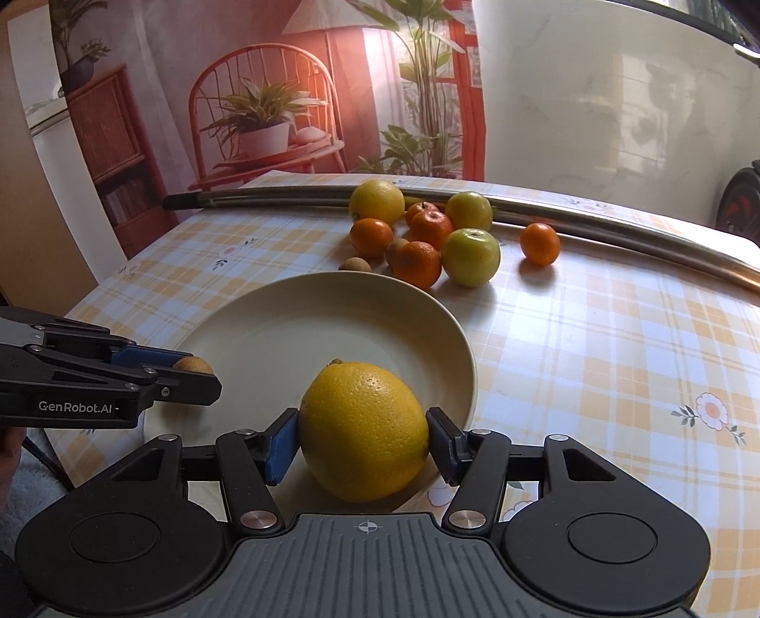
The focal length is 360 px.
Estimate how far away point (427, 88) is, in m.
0.880
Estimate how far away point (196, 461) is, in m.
0.084
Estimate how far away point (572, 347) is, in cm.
20.9
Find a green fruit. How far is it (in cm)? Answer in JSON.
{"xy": [470, 254], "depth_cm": 24.9}
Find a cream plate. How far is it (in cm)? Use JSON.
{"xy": [270, 342], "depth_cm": 25.2}
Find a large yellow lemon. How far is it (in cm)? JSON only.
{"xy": [362, 426], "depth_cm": 11.4}
